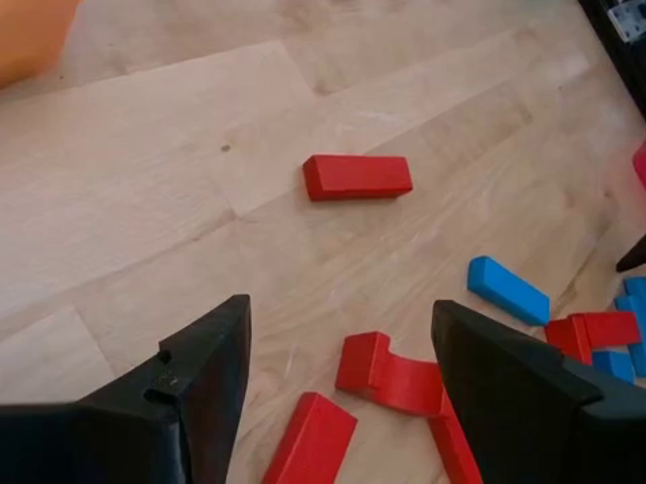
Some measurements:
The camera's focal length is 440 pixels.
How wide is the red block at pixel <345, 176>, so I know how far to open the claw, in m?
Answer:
I'd estimate 0.027 metres.
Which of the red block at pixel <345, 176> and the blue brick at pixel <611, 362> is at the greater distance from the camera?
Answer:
Probably the blue brick.
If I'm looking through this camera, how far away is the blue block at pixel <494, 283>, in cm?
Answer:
Maybe 31.6 centimetres.
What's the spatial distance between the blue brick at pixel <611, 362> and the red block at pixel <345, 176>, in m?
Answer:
roughly 0.265 metres
